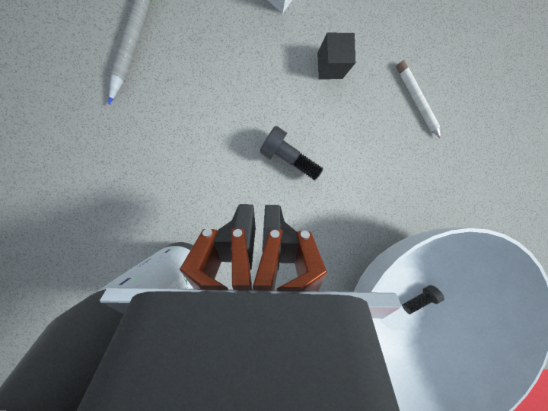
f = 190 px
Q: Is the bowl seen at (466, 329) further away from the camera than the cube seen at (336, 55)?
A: Yes
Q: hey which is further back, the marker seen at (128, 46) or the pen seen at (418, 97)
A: The pen
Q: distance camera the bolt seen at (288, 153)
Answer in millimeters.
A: 185 mm
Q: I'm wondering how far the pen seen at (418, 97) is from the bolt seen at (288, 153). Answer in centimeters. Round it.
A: 16 cm
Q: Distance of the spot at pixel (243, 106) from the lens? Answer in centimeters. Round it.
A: 20 cm
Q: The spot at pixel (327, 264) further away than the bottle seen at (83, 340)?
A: Yes
